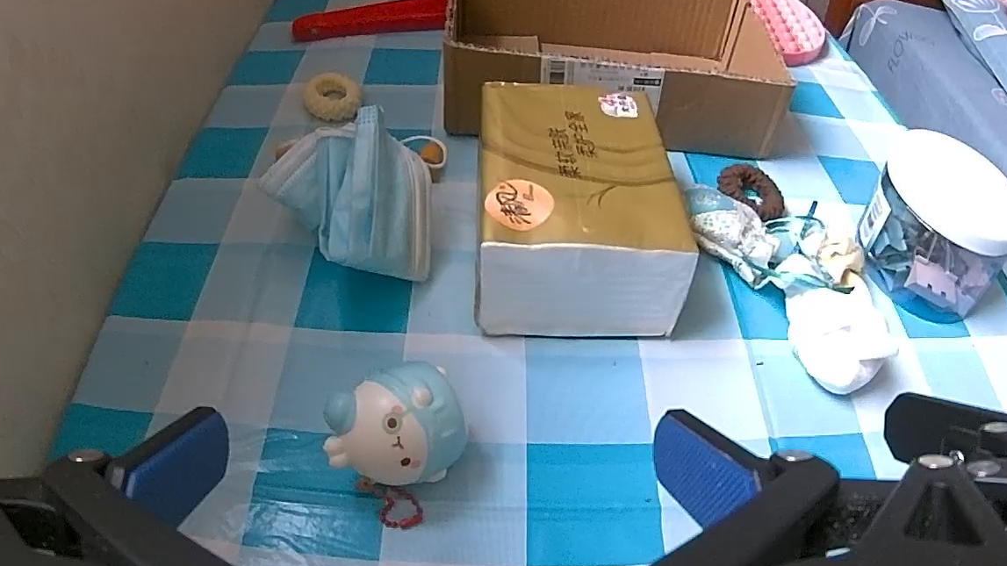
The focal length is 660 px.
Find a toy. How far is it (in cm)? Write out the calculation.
Pixel: (398, 428)
Edge pixels: (324, 448), (461, 411)
Apparent size = sqrt((461 - 324)^2 + (448 - 411)^2) = 142 px
True size ≈ 5.3 cm
Depth = focal length * true size / apparent size = 660 * 5.3 / 142 = 24.6 cm
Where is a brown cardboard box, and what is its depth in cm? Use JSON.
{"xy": [691, 48], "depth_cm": 48.6}
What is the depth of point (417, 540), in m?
0.238
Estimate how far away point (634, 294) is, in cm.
28.4
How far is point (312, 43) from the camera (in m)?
0.520
